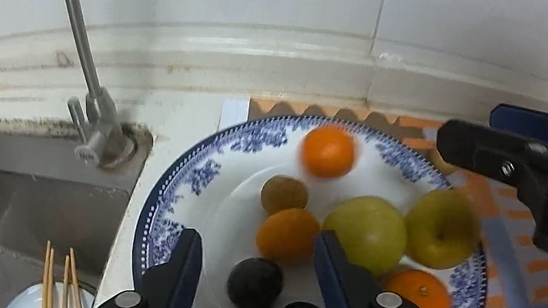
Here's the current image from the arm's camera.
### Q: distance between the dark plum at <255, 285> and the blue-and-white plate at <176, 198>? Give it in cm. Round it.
8 cm

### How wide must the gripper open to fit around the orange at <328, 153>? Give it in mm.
39 mm

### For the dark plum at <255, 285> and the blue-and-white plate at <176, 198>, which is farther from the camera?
the blue-and-white plate

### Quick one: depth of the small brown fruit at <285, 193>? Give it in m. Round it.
0.19 m

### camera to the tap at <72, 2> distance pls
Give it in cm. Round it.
17 cm

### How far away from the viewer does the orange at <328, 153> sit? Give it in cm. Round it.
21 cm

